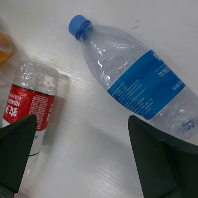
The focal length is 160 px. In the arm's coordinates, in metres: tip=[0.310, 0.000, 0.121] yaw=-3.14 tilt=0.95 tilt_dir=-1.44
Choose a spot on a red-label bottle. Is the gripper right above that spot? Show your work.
Red-label bottle: at (33, 103)
Spot straight below the gripper: (95, 114)
Error right in the picture ≈ -0.075 m
Error up in the picture ≈ 0.015 m
Picture right, in the arm's axes = (cos(yaw), sin(yaw)) = (cos(-3.14), sin(-3.14)) = (-1.000, -0.002)
Picture up, in the arm's axes = (-sin(yaw), cos(yaw)) = (0.002, -1.000)
Move = error right * picture right + error up * picture up = -0.075 * (-1.000, -0.002) + 0.015 * (0.002, -1.000) = (0.075, -0.015) m
Goal = tip + move = (0.310, 0.000) + (0.075, -0.015) = (0.385, -0.015) m
Distance to move = sqrt(0.075^2 + (-0.015)^2) = 0.076 m
Lined up (within 0.02 m)? 0.076 >= 0.02, so no
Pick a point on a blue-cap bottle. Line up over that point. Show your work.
Blue-cap bottle: at (141, 78)
Spot straight below the gripper: (95, 114)
Error right in the picture ≈ 0.062 m
Error up in the picture ≈ 0.046 m
Picture right, in the arm's axes = (cos(yaw), sin(yaw)) = (cos(-3.14), sin(-3.14)) = (-1.000, -0.002)
Picture up, in the arm's axes = (-sin(yaw), cos(yaw)) = (0.002, -1.000)
Move = error right * picture right + error up * picture up = 0.062 * (-1.000, -0.002) + 0.046 * (0.002, -1.000) = (-0.062, -0.046) m
Goal = tip + move = (0.310, 0.000) + (-0.062, -0.046) = (0.248, -0.046) m
Distance to move = sqrt((-0.062)^2 + (-0.046)^2) = 0.077 m
Lined up before moving (within 0.02 m)? 0.077 >= 0.02, so no
